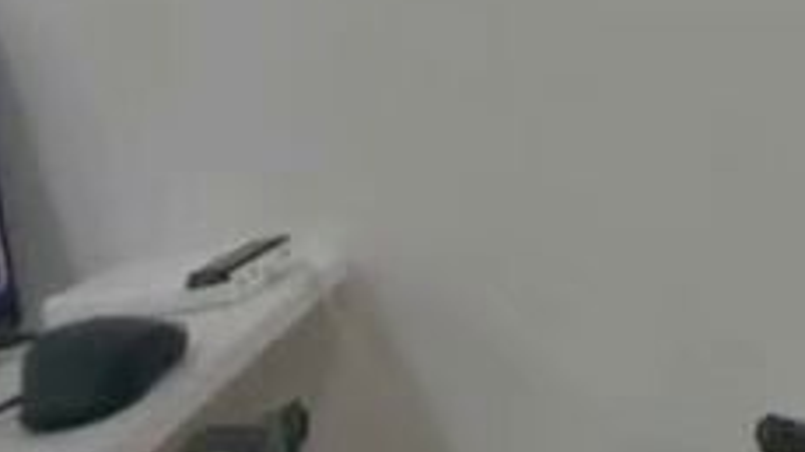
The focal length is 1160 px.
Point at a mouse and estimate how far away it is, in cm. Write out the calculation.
Position in the image: (103, 359)
Opposite edges: (22, 392), (188, 337)
Size in pixels = √((188 − 22)² + (392 − 337)²) = 175 px
Real size ≈ 8.8 cm
Depth = focal length × real size / size in pixels = 1160 × 8.8 / 175 = 58.3 cm
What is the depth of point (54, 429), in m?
0.56
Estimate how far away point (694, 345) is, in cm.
76.6
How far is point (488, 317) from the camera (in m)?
0.80
